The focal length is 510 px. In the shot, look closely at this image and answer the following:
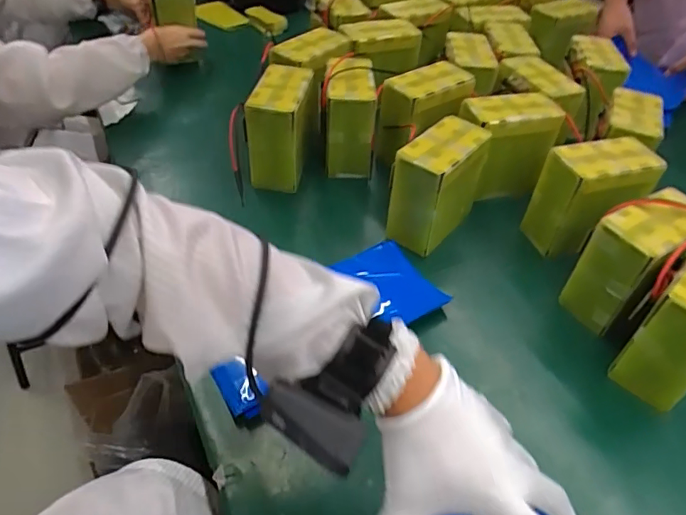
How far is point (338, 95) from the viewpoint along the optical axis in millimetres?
775

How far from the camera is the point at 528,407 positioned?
0.571 m

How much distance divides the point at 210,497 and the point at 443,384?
0.331 meters

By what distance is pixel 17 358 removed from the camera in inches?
49.63

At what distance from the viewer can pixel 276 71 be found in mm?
789

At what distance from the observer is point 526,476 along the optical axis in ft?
1.110

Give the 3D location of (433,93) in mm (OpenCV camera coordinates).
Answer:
(142, -255, 788)

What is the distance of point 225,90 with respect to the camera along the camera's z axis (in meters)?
0.879

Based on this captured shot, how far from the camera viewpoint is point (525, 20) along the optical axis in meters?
1.020

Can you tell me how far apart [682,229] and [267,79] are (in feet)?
1.949

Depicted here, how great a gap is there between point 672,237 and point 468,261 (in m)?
0.256

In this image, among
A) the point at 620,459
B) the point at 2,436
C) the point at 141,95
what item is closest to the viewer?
the point at 620,459

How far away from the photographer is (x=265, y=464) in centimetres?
50.4

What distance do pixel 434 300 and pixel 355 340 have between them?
322 mm

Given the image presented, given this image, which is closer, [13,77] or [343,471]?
[343,471]

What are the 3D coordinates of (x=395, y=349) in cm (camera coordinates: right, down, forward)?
(3.5, 6.1, 33.6)

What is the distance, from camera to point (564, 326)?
654 millimetres

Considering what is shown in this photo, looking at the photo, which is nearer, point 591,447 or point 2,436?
point 591,447

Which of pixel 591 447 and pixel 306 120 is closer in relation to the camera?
pixel 591 447

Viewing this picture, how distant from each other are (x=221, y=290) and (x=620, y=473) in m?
0.461

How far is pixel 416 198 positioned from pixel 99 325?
437 mm

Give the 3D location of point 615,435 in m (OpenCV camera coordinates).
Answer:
(0.300, 0.196, 0.553)

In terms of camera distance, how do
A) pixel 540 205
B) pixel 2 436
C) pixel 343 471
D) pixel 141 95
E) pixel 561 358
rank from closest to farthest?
pixel 343 471 → pixel 561 358 → pixel 540 205 → pixel 141 95 → pixel 2 436
